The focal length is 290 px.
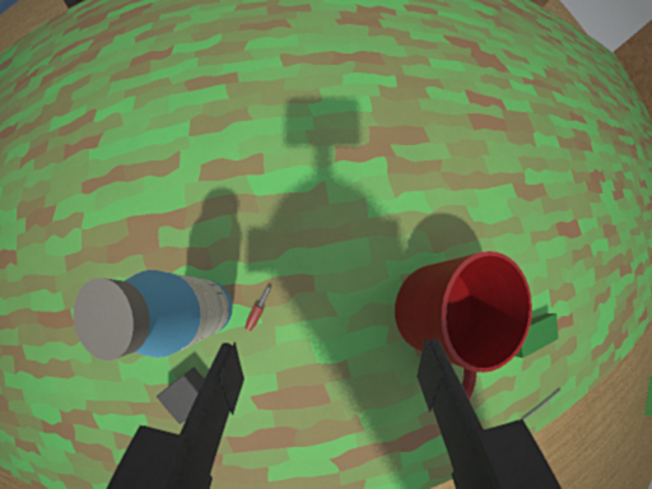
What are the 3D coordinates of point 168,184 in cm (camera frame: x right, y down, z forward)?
(-14.3, -5.5, 22.9)

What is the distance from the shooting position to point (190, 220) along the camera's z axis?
0.741ft

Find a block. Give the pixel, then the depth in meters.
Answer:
[181, 395], 0.175 meters

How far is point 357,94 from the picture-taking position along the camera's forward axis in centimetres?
26.8

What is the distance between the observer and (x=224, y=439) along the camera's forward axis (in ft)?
0.644

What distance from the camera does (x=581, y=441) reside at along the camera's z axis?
3.446 feet

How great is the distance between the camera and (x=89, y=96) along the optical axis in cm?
23.3

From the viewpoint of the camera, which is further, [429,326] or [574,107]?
[574,107]

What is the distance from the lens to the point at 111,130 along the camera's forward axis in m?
0.230

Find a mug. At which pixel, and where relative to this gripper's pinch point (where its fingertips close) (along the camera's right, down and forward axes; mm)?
(471,311), offset (133, 13, 125)

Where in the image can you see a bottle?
(166,313)

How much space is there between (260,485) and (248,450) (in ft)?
0.141

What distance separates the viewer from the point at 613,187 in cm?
31.6

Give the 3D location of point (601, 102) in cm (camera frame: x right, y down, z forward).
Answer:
(62.1, -32.0, 36.8)

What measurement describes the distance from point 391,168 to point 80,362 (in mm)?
359

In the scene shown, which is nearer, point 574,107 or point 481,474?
point 481,474

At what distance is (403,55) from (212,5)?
271 millimetres

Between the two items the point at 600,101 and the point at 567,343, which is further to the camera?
the point at 600,101

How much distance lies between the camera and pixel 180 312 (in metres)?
0.114

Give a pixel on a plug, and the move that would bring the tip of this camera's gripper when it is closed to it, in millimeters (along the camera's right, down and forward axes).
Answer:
[256, 311], offset (-55, 2, 101)

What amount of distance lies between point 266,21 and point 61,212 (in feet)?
1.074
